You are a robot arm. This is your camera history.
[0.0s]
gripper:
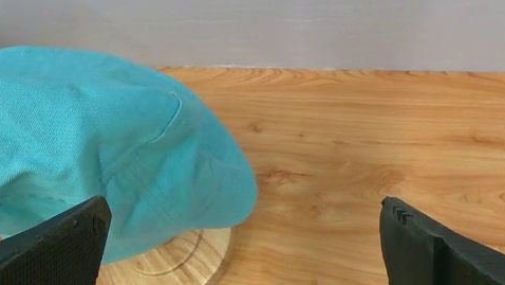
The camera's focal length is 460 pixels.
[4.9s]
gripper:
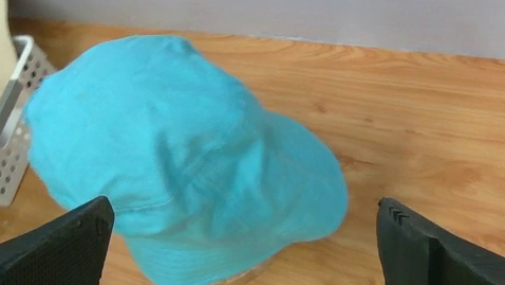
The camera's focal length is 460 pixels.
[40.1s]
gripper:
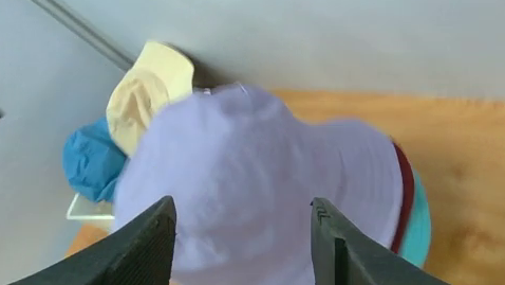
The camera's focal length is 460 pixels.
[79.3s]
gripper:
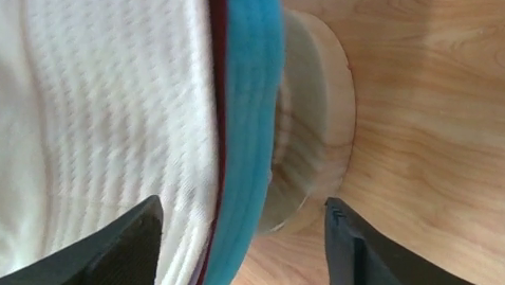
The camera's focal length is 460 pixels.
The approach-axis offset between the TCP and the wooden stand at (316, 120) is 9.5 centimetres.
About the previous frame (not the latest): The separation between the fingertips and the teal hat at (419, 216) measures 23.2 centimetres.
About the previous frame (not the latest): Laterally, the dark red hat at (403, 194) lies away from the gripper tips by 10.9 centimetres to the right.
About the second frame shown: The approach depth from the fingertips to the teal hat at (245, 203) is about 8.6 centimetres.
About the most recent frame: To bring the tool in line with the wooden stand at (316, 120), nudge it right.
